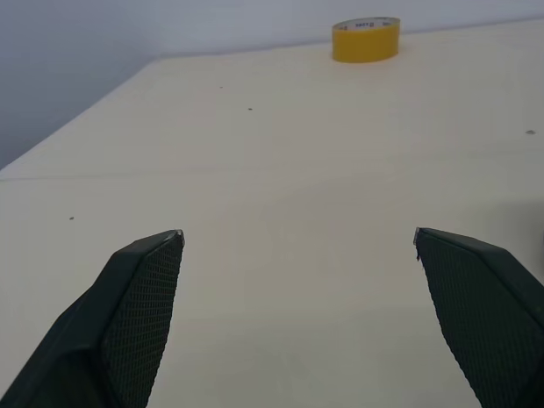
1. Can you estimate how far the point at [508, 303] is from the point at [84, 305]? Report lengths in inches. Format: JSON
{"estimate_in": 3.1}
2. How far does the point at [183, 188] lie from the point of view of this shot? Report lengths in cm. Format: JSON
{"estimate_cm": 24.7}
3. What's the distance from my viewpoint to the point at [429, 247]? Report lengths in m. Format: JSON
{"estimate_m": 0.093}
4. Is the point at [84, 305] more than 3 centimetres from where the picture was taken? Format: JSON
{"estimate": true}
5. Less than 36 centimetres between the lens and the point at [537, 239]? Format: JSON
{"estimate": true}
